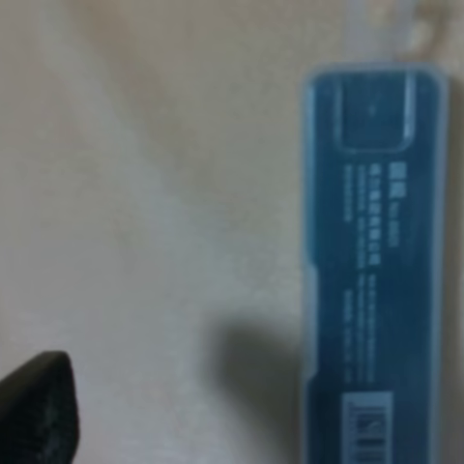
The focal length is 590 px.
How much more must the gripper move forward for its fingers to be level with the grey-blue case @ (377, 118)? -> About 3.7 cm, forward only.
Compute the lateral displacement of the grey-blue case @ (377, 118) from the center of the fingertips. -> Roughly 1.9 cm to the right.
